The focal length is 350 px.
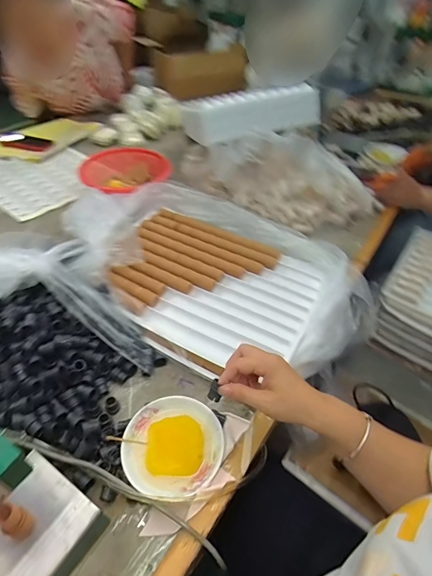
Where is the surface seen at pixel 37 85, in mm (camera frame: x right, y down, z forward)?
(-634, -720, 1259)

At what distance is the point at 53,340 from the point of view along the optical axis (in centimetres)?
54.7

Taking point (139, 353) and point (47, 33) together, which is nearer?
point (139, 353)

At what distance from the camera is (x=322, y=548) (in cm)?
55.7

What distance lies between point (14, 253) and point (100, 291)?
14.6cm

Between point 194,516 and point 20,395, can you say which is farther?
point 20,395

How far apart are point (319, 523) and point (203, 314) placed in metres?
0.396

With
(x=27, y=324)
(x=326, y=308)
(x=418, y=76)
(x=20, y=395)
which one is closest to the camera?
(x=20, y=395)

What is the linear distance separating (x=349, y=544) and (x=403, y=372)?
1.413 feet

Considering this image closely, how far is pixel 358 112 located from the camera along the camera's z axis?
1.304 metres

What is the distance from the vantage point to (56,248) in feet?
2.053

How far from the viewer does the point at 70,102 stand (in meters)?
1.303

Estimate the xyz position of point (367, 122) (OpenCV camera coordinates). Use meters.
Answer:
(0.555, -0.607, 1.297)

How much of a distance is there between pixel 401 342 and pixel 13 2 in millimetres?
1437

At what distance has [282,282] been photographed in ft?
2.285

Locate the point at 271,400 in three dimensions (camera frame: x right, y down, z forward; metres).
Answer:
(0.062, 0.127, 0.399)

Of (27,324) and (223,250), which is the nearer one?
(27,324)

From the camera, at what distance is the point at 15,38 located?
3.670 feet

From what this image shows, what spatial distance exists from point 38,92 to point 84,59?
0.227 m

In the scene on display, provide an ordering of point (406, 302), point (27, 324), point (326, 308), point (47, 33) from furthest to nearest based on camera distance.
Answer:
point (47, 33) → point (406, 302) → point (326, 308) → point (27, 324)

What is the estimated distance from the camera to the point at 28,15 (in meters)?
1.062

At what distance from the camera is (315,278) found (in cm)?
70.6

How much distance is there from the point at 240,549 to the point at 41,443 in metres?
0.367
